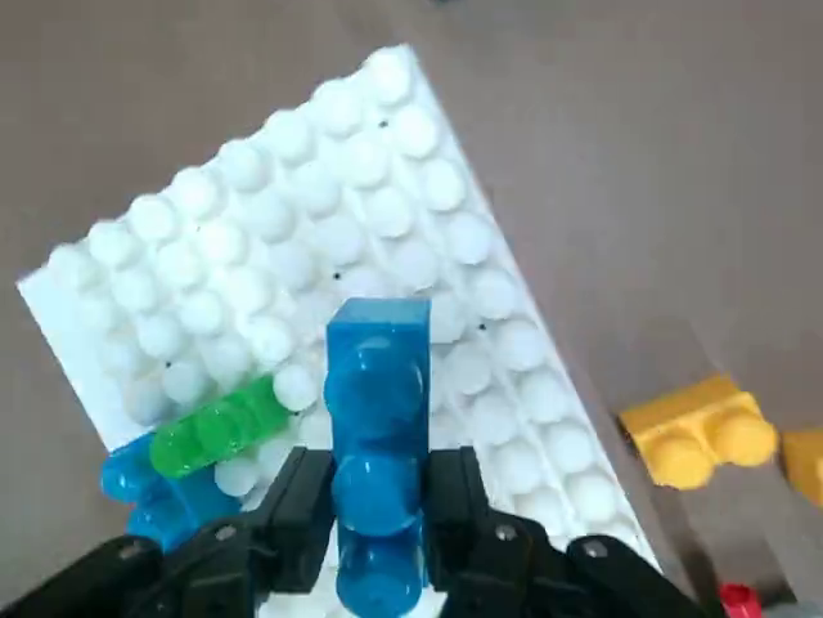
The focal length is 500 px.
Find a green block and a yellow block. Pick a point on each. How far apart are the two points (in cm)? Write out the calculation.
Green block: at (235, 421), depth ≈ 25.7 cm
Yellow block: at (704, 425), depth ≈ 25.7 cm
Difference in the image plane ≈ 24.3 cm
Depth difference = 25.7 − 25.7 = 0.0 cm
Distance = √(difference in the image plane² + depth difference²) = √(24.3² + 0.0²) = 24.3 cm
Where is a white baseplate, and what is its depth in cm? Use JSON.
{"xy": [212, 286], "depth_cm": 29.5}
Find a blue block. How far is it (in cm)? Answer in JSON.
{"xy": [172, 507], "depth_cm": 27.3}
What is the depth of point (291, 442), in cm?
29.5
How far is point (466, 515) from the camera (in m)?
0.111
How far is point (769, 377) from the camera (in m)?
0.285
